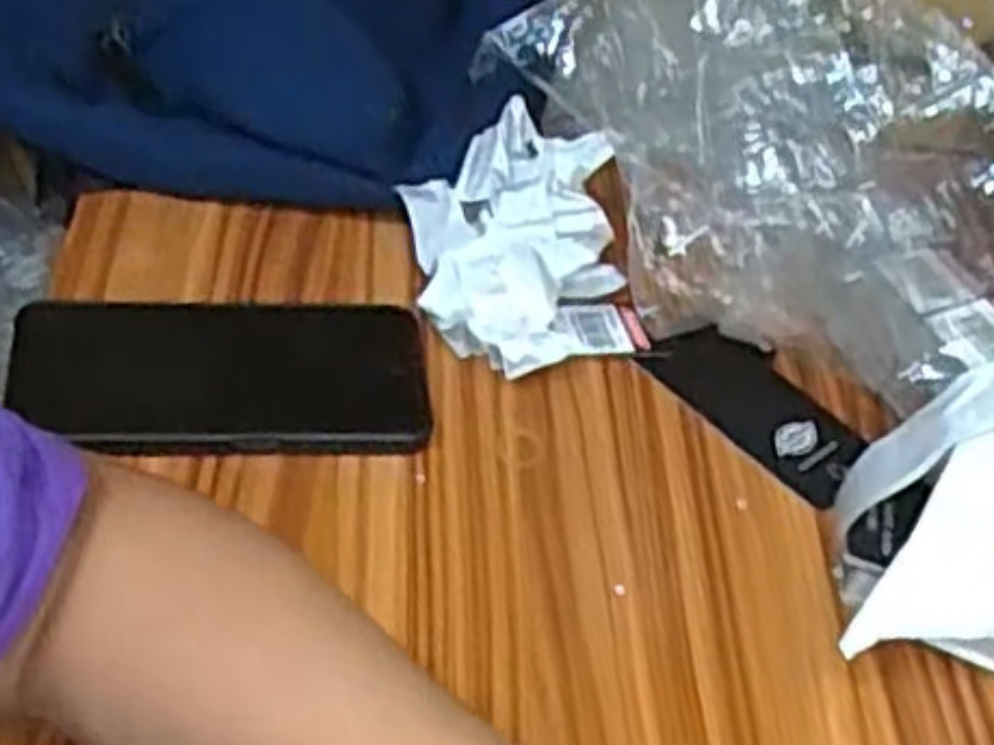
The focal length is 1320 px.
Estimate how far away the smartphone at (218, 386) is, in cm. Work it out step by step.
Opposite edges: (4, 381), (428, 381)
True size parallel to the image plane ≈ 17.5 cm
Apparent size = 428 - 4 = 424 px
Depth = focal length · true size / apparent size = 1320 · 17.5 / 424 = 54.5 cm
